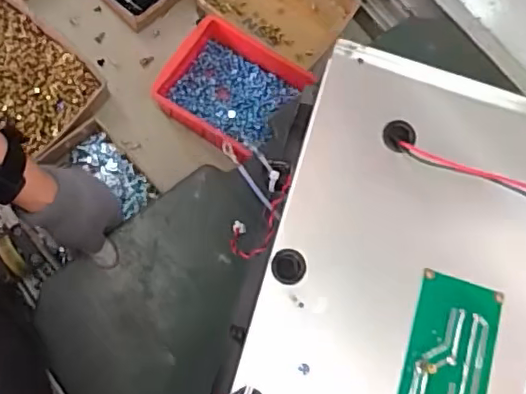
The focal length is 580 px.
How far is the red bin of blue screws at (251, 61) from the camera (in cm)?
72.8
